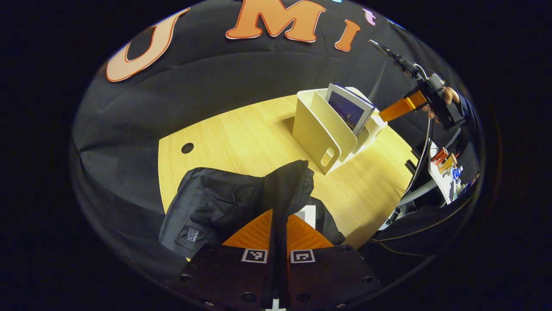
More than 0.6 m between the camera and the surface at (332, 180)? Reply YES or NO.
NO
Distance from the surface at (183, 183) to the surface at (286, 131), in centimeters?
Estimated: 44.1 cm.
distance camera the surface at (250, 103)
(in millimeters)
About 629 mm from the camera.
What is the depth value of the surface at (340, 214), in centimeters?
It's roughly 35.6 cm from the lens.
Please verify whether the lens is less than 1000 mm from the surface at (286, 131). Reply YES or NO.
YES
